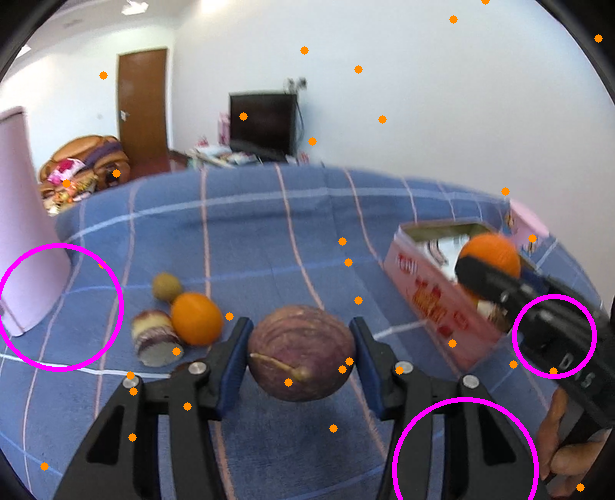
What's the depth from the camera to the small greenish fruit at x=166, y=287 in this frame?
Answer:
about 16.8 cm
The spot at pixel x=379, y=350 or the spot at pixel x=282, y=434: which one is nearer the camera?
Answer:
the spot at pixel x=379, y=350
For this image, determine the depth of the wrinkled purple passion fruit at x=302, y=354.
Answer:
about 8.3 cm
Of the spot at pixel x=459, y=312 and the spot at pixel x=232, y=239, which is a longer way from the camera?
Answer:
the spot at pixel x=232, y=239
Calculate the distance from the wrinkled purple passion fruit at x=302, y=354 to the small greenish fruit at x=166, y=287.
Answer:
about 13.9 cm
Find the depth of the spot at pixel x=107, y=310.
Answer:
about 15.3 cm
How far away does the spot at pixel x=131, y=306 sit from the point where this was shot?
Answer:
about 16.3 cm
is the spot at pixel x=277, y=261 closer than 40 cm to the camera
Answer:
yes
